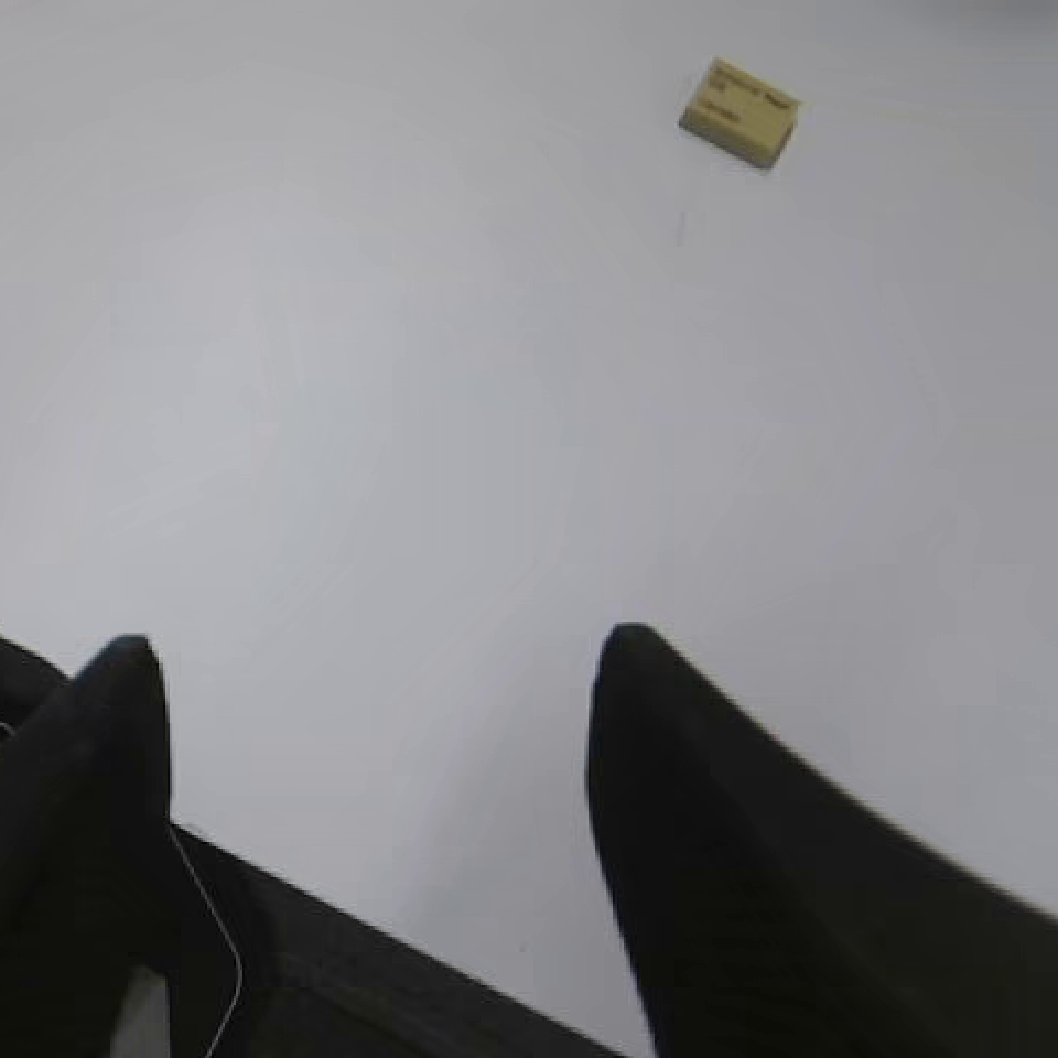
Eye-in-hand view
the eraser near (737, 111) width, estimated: 3.1 centimeters.
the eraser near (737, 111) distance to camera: 34.5 centimeters.
